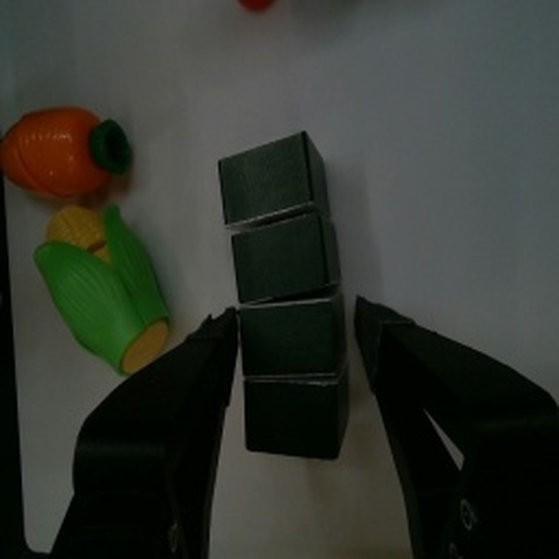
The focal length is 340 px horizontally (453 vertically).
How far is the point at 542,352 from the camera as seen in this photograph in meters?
0.120

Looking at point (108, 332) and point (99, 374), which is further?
point (99, 374)

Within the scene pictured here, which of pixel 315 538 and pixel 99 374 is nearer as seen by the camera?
pixel 315 538

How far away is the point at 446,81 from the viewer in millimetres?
132

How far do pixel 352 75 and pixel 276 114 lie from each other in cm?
3.5

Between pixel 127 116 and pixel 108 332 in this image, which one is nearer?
pixel 108 332

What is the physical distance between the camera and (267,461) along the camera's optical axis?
0.513 feet

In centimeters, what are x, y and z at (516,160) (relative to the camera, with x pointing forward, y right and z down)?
(12.3, 8.5, -3.2)

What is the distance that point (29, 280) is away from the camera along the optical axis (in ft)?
0.697

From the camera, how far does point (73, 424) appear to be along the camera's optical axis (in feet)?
0.652

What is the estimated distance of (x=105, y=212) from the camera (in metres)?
0.164

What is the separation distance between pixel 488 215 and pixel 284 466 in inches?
4.47

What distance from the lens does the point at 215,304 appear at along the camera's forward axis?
166mm

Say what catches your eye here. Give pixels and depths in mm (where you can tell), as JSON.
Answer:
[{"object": "toy carrot", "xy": [55, 149], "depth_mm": 165}, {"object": "corn cob", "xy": [99, 284], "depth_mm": 145}, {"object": "white mat", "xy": [470, 175], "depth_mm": 128}, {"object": "green sushi roll", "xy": [274, 186]}]

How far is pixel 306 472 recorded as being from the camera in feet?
0.491

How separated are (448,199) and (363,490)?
94 millimetres

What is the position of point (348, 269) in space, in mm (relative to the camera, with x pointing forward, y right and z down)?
(144, 28, -3)

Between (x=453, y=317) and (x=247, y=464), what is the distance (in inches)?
4.01
